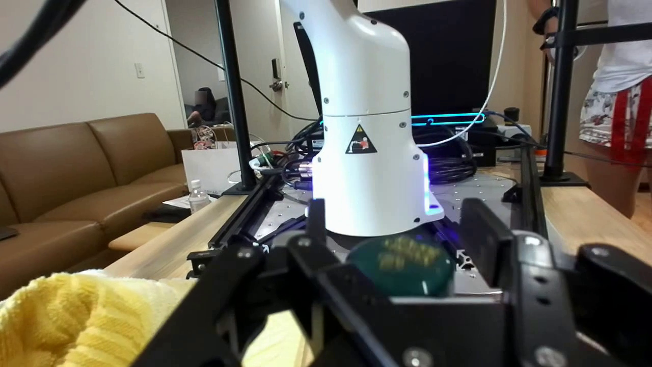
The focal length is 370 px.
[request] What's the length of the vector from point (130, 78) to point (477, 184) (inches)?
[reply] 126.4 in
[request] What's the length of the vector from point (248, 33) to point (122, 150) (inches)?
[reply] 75.9 in
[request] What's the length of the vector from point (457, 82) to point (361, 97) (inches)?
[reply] 26.2 in
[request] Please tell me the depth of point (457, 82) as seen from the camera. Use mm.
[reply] 957 mm
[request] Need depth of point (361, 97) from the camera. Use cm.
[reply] 38.7 cm
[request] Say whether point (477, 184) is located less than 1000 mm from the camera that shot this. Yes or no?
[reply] yes
